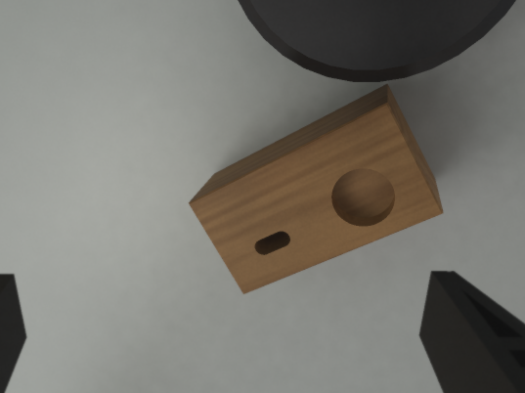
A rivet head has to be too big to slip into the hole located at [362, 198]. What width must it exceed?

around 2 cm

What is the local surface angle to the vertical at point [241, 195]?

around 90°

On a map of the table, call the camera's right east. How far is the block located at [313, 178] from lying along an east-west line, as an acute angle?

around 30°

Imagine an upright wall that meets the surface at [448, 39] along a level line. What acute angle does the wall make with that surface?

around 89°

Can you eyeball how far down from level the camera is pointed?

around 67°

